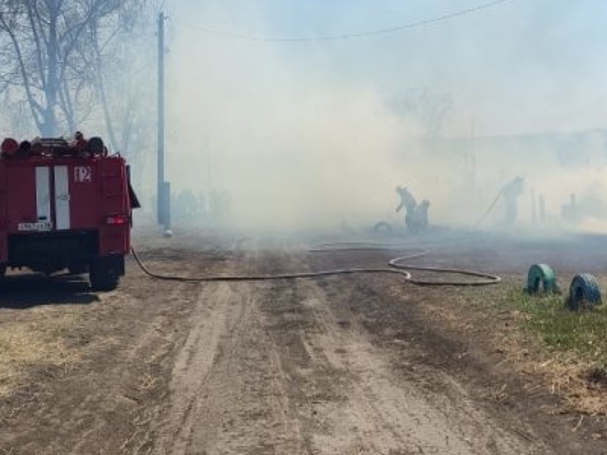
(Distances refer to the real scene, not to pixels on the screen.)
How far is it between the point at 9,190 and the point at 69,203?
1.02 meters

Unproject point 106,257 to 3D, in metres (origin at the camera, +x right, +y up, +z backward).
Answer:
(-3.57, -0.54, -14.24)

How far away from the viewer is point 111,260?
568 inches

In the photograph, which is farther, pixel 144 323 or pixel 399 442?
pixel 144 323

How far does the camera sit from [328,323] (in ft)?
35.9

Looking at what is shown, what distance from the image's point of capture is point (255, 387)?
7.40 metres

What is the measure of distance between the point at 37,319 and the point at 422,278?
7166 millimetres

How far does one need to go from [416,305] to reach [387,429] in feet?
19.9

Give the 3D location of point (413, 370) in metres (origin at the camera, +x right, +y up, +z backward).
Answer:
(1.11, -1.45, -7.97)

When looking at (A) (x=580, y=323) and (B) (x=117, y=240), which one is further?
(B) (x=117, y=240)

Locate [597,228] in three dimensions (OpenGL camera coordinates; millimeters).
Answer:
(12893, -28, -34449)

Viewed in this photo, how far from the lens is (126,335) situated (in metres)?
10.2

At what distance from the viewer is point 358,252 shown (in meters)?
21.2

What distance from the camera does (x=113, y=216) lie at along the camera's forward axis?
1410 cm

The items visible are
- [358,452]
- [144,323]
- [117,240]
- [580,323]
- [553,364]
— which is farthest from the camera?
[117,240]

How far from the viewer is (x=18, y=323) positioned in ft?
35.6

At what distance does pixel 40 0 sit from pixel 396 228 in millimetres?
17754

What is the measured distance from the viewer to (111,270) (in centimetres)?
1447

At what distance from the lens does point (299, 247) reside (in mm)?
23363

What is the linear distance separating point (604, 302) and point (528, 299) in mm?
1184

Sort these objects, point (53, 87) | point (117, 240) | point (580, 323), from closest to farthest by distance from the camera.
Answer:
1. point (580, 323)
2. point (117, 240)
3. point (53, 87)

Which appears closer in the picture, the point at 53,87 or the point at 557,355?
the point at 557,355

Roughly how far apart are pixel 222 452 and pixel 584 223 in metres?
33.6
